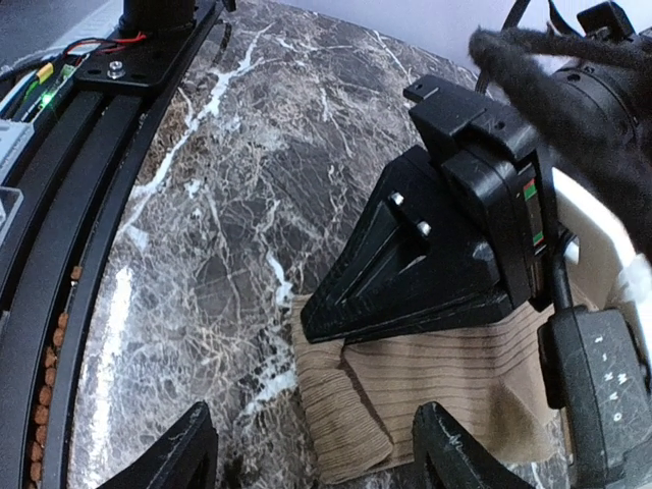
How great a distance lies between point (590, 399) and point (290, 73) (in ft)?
0.95

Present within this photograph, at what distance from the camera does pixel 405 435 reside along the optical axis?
13.3 centimetres

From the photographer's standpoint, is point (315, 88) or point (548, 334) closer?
point (548, 334)

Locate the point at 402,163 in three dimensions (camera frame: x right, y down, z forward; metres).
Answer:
(0.035, -0.033, 0.137)

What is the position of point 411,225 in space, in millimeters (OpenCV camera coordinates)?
(35, -7, 125)

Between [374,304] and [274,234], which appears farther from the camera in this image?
[274,234]

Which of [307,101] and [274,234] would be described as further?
[307,101]

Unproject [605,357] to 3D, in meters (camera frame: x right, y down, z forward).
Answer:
(0.070, 0.027, 0.061)

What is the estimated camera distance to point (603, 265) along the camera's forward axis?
3.15 inches

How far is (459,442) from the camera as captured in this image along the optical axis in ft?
0.22

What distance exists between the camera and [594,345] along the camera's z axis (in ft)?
0.21

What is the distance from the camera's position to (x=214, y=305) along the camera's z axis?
0.479 ft

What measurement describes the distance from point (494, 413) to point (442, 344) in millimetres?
49

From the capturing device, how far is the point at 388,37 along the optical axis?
402 mm

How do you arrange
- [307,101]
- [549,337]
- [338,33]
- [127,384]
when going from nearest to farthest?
[549,337] < [127,384] < [307,101] < [338,33]

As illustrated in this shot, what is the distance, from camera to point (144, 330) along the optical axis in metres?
0.13

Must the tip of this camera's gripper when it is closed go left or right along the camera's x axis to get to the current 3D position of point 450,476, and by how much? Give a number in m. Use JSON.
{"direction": "right", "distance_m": 0.031}

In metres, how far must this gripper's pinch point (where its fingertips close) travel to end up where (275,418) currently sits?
0.04

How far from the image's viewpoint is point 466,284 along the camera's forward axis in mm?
102

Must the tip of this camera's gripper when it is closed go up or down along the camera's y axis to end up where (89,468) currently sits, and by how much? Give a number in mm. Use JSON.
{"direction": "down", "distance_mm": 31}

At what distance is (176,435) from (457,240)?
0.10 m

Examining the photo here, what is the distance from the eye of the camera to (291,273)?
16.7cm

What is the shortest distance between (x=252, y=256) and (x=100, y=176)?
0.312ft

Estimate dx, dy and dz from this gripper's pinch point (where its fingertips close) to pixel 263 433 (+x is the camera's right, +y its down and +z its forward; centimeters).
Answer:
(-2.1, 2.2, 3.0)

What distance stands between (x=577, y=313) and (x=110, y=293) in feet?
0.55

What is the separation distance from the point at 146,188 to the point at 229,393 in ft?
0.36

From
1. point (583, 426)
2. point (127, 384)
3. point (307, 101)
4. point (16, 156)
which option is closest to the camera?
point (583, 426)
